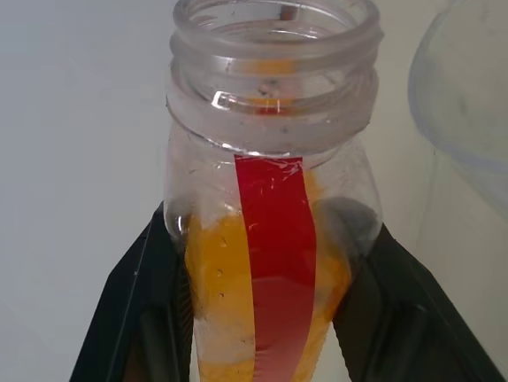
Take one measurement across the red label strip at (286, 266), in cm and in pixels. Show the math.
True size ~ 1.1 cm
Endpoints: (251, 270), (315, 264)
Size in the image = sqrt((315 - 251)**2 + (270 - 264)**2) = 64 px
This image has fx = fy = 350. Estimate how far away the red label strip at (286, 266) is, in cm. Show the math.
Depth = focal length * true size / size in the image = 350 * 1.1 / 64 = 6.0 cm
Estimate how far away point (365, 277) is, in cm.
6.6
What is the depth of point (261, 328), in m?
0.068
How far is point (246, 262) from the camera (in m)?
0.061
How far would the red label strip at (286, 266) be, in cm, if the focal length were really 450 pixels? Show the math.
Depth = focal length * true size / size in the image = 450 * 1.1 / 64 = 7.7 cm
